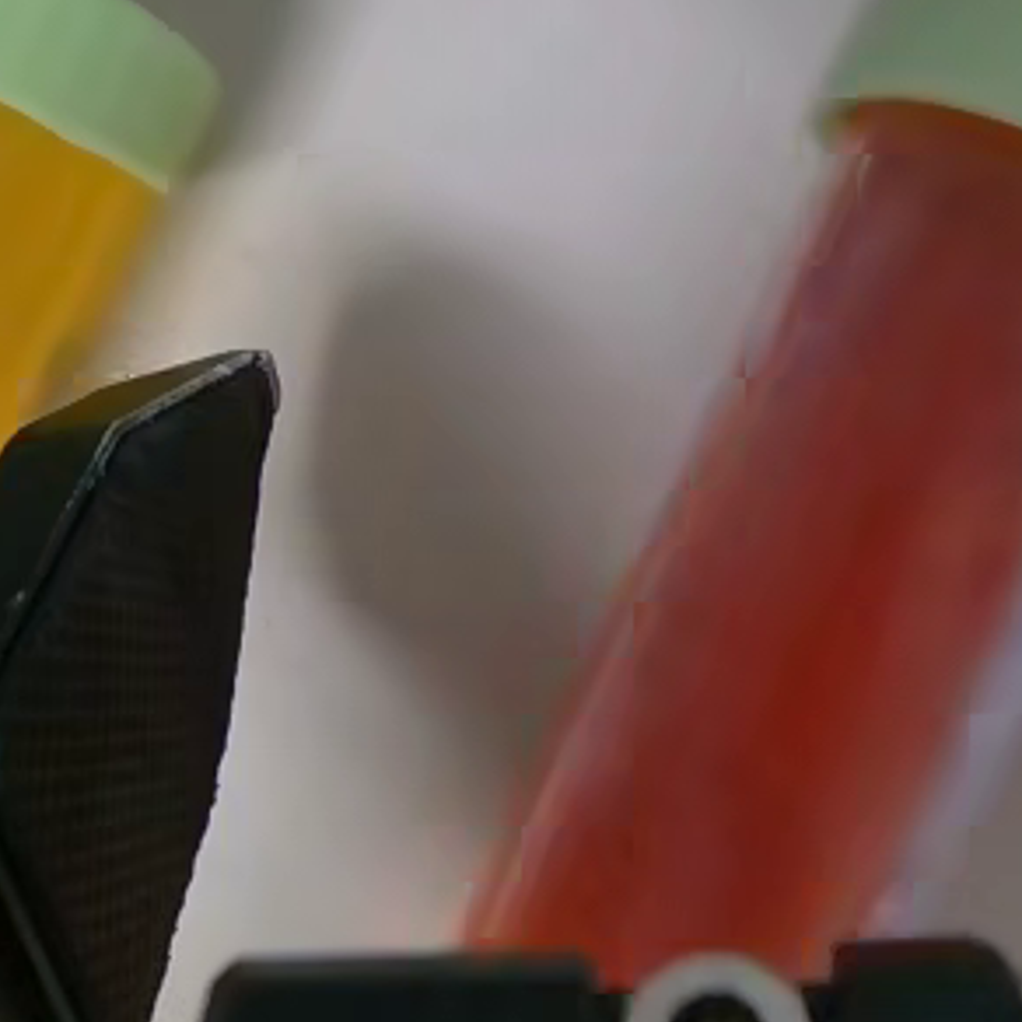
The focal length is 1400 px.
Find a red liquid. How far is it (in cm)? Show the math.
Location: (971, 355)
Opposite edges: (676, 497), (993, 655)
Size in pixels = sqrt((993 - 676)**2 + (655 - 497)**2) = 354 px
True size ~ 2.5 cm
Distance from the camera = focal length * true size / size in pixels = 1400 * 2.5 / 354 = 9.9 cm
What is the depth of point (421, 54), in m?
0.13
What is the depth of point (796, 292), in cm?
10.3
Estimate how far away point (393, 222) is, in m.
0.12
